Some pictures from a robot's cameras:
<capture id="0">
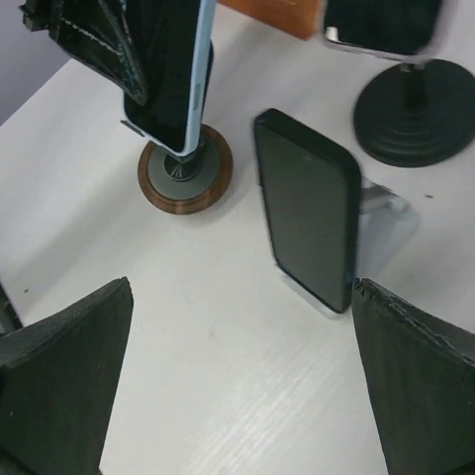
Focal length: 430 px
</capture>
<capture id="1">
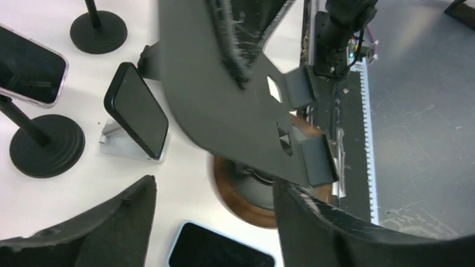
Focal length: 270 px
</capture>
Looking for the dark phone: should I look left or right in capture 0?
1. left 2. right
2. right
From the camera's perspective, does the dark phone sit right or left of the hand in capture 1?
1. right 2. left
2. left
